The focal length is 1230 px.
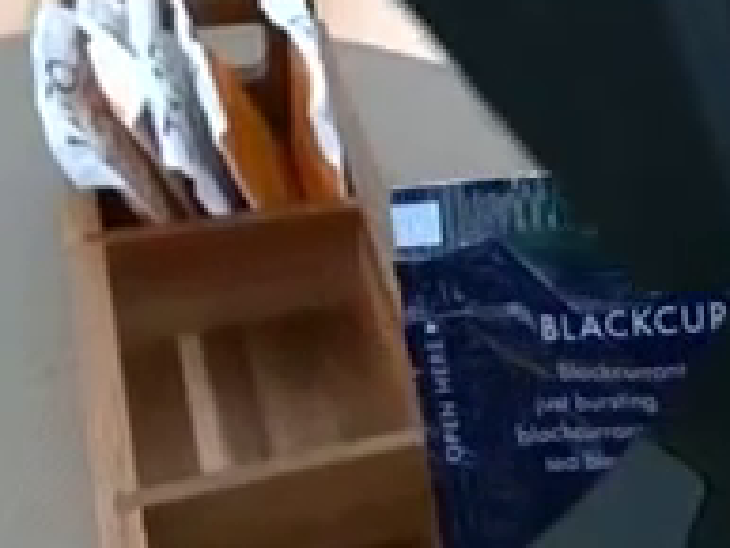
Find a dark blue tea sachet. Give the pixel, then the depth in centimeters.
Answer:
(557,394), 11.6 centimeters

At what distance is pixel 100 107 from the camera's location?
32.4cm

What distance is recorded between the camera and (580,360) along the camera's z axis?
0.376 feet

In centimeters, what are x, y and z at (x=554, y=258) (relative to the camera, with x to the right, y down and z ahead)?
(1.8, -0.1, 11.5)

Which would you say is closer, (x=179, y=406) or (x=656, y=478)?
(x=656, y=478)

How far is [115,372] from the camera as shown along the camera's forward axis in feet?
0.980

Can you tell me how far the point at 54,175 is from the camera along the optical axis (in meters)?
0.414

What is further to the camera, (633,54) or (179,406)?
(179,406)

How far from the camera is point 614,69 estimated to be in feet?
0.325

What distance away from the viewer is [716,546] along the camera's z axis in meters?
0.061

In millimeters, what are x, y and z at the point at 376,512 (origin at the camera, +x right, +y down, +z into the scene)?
(4, 55, 301)

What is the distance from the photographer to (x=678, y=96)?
0.315ft

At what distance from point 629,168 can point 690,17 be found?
1.4 centimetres

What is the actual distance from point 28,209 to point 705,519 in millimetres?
359

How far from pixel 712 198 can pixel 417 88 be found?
0.357 m

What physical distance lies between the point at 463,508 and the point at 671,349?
0.96 inches

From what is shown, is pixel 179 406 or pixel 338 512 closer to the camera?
pixel 338 512

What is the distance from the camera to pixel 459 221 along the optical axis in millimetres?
118
